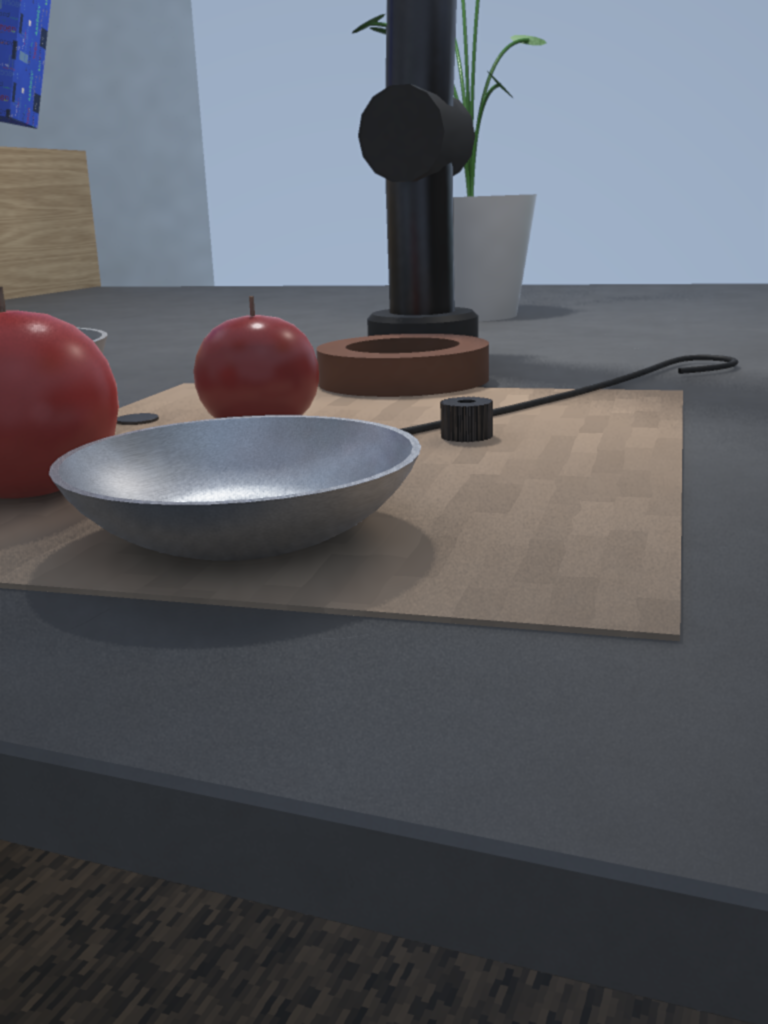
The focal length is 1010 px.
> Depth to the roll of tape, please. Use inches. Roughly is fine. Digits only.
24
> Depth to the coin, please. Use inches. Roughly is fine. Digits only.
23
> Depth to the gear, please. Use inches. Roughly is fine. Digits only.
20
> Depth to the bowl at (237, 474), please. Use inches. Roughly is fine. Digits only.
16
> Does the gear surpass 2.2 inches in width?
no
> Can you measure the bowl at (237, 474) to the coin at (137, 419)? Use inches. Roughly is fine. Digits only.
7
